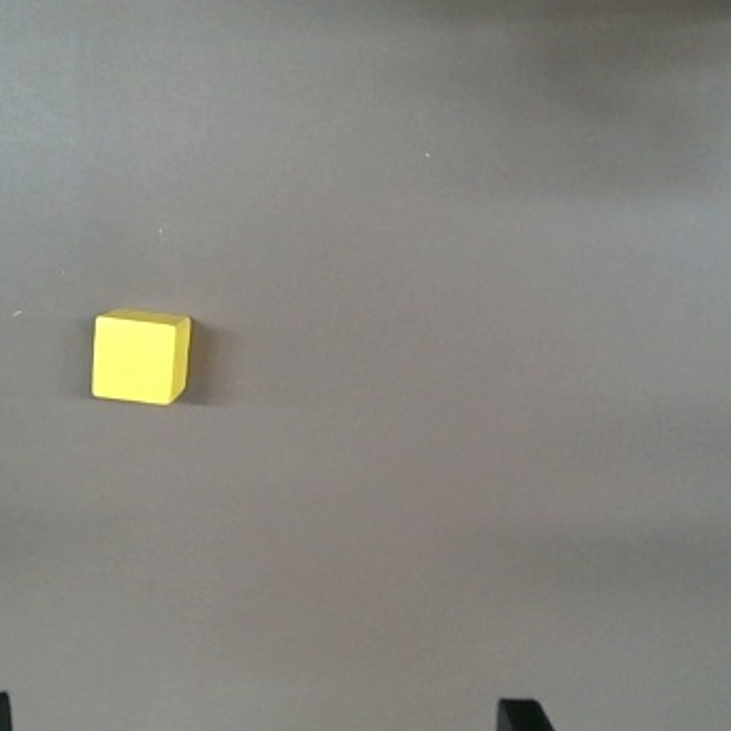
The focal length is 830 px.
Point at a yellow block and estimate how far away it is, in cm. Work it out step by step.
Position in the image: (141, 356)
Edge pixels: (137, 401), (145, 311)
Apparent size = sqrt((145 - 137)^2 + (401 - 311)^2) = 90 px
True size: about 5.4 cm
Depth = focal length * true size / apparent size = 830 * 5.4 / 90 = 49.8 cm
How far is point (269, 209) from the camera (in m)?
0.519
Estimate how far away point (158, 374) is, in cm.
49.7
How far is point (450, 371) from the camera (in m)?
0.537
